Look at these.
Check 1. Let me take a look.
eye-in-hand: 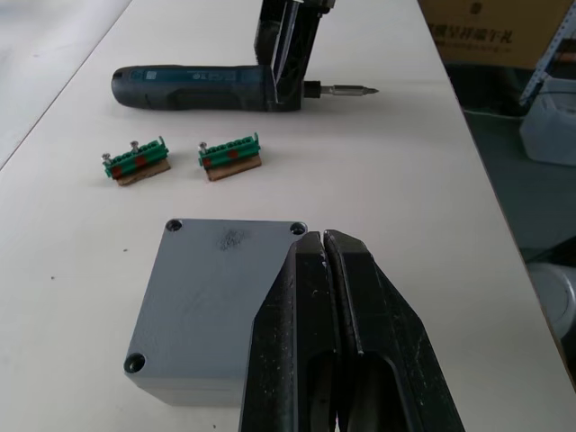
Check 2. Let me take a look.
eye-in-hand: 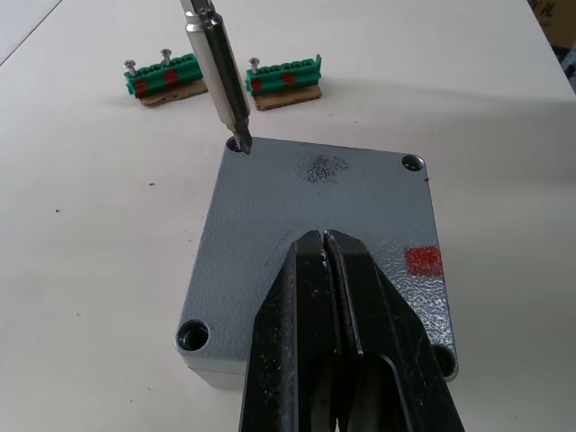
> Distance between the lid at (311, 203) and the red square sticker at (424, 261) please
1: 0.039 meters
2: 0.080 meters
1: 0.039 meters
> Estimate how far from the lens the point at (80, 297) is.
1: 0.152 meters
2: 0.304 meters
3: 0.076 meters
1: 0.152 meters
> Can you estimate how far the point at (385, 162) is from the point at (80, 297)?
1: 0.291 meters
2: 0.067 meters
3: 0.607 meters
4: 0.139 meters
4: 0.139 meters
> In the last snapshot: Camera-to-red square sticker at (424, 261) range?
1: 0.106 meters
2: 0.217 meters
1: 0.106 meters
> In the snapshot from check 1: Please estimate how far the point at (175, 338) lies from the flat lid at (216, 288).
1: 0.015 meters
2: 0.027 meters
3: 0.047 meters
2: 0.027 meters
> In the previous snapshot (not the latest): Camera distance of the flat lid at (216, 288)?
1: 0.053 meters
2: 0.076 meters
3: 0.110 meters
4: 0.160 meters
4: 0.160 meters
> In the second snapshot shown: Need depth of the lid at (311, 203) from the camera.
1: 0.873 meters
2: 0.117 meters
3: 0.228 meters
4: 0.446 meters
2: 0.117 meters
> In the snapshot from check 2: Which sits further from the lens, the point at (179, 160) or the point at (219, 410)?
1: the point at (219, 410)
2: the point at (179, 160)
2: the point at (179, 160)
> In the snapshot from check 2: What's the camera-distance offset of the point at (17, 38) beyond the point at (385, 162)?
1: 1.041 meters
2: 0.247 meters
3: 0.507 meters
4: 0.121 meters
4: 0.121 meters
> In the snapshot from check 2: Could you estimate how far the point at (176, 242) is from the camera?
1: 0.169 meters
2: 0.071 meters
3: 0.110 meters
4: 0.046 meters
1: 0.169 meters
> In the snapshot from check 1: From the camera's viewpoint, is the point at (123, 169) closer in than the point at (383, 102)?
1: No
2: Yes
2: Yes
